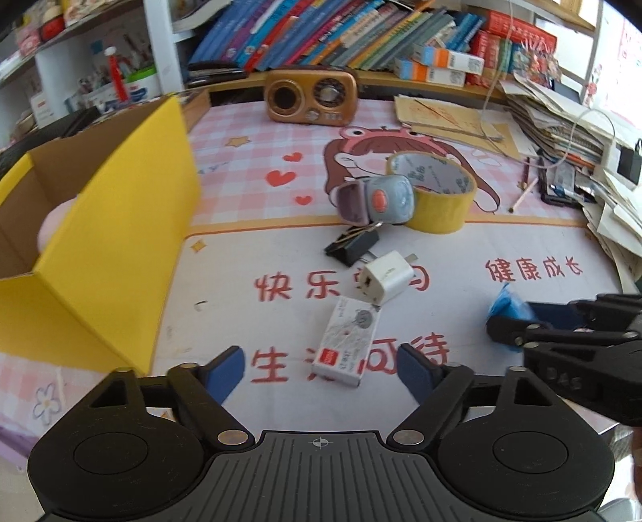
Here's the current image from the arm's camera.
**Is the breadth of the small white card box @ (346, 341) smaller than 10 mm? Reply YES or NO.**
NO

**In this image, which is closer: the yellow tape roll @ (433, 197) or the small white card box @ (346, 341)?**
Between the yellow tape roll @ (433, 197) and the small white card box @ (346, 341), the one closer to the camera is the small white card box.

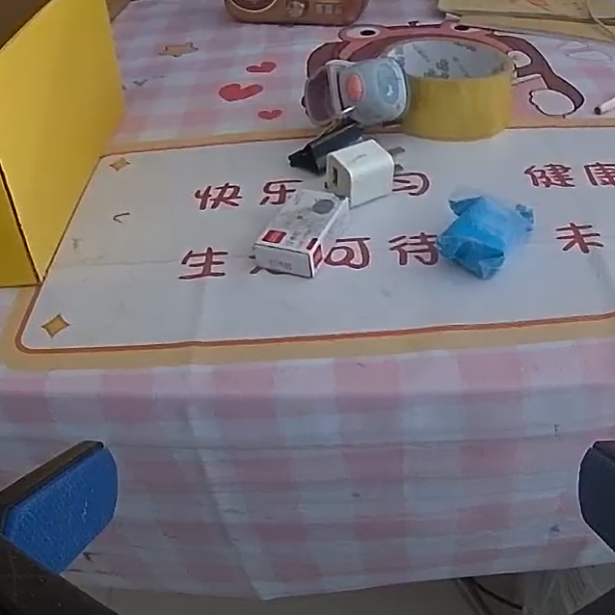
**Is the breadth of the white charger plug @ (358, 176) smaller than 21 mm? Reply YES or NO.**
NO

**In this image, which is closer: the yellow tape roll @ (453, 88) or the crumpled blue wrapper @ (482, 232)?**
Between the yellow tape roll @ (453, 88) and the crumpled blue wrapper @ (482, 232), the one closer to the camera is the crumpled blue wrapper.

